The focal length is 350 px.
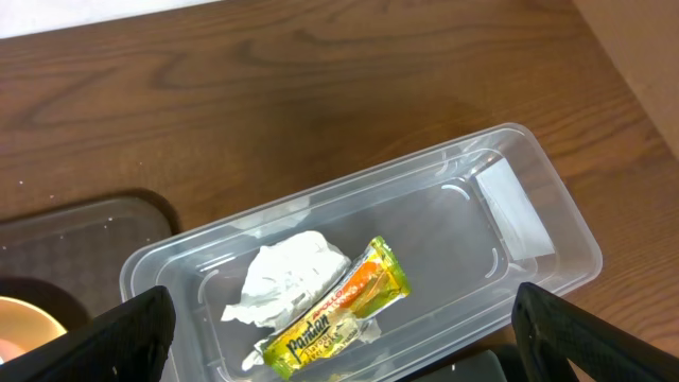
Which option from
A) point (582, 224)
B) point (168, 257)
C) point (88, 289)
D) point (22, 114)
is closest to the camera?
point (168, 257)

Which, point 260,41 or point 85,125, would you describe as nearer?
point 85,125

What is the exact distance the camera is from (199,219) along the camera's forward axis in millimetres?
326

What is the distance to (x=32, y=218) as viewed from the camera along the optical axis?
1.018ft

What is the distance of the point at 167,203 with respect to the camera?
328mm

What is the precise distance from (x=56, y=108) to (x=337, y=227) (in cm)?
30.9

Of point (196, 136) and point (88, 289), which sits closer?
point (88, 289)

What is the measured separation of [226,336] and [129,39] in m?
0.332

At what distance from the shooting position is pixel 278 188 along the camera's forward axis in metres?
0.344

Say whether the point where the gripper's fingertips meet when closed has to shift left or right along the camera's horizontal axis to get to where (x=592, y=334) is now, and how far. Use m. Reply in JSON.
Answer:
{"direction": "right", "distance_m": 0.048}

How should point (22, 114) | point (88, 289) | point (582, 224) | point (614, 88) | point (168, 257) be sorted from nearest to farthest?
point (168, 257) → point (582, 224) → point (88, 289) → point (22, 114) → point (614, 88)

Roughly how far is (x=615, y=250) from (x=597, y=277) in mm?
39

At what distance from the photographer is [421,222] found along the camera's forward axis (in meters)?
0.347

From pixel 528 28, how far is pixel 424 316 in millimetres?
385

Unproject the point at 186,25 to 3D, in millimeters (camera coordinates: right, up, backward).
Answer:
(-171, 187, -390)

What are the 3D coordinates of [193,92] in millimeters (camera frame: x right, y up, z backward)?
(-152, 103, -366)

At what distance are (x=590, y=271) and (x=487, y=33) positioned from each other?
12.36 inches

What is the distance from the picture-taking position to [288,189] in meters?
0.344

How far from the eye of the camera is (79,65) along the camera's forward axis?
0.363 meters

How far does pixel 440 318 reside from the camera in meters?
0.320

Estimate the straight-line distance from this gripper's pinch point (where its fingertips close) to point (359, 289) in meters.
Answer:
0.192

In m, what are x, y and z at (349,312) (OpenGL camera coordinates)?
(0.011, -0.100, -0.281)

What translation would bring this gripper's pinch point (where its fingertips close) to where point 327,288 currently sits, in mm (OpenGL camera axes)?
(-7, -47, -193)

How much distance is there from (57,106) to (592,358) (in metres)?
0.451

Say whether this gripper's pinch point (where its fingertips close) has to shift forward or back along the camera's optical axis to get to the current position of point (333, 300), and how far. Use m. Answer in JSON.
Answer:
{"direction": "forward", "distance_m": 0.185}

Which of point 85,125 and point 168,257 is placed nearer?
point 168,257

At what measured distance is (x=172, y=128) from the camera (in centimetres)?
35.1
